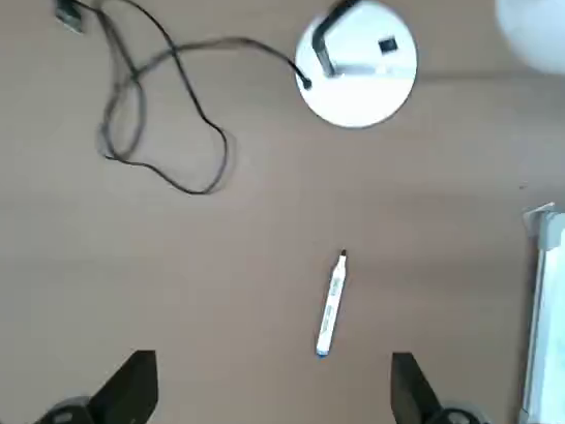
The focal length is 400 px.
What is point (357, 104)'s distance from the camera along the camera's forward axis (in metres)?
0.480

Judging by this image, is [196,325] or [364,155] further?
[196,325]

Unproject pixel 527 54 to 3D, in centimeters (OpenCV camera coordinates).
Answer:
(28.6, -18.4, 46.2)

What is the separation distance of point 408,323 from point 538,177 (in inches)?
9.31

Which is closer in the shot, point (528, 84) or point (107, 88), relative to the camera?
point (528, 84)

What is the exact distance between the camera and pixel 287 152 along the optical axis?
0.500m

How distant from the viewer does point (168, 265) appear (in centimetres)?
52.5

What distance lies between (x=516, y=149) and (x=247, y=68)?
0.339 m

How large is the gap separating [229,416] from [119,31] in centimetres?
51.6

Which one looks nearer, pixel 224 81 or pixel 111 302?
pixel 224 81

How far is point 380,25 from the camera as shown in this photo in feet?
1.540

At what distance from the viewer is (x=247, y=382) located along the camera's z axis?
1.713 feet

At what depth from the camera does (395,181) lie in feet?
1.601

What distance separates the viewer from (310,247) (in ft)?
1.654

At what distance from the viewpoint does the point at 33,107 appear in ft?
1.746

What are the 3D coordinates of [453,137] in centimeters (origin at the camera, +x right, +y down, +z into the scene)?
(20.6, -9.0, 47.7)

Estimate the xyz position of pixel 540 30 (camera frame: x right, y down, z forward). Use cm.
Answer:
(29.6, -20.9, 45.4)

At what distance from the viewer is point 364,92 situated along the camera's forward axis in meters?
0.476

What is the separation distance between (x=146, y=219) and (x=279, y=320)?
21.6 cm

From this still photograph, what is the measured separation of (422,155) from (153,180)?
33.7 cm

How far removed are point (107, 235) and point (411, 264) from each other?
393 millimetres
